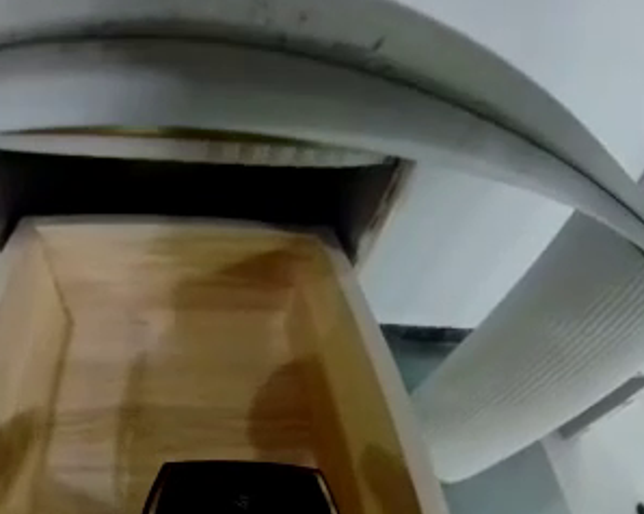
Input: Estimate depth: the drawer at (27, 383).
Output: Approximately 0.134 m.
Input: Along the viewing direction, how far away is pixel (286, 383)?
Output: Approximately 0.249 m.
